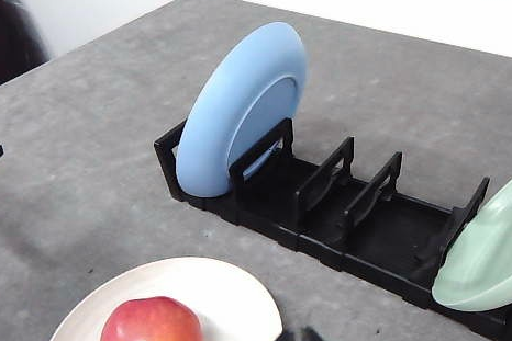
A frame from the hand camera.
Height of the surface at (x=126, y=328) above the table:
7 cm
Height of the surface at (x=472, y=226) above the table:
3 cm
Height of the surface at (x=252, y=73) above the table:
17 cm
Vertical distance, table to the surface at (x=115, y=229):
0 cm
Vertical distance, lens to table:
38 cm
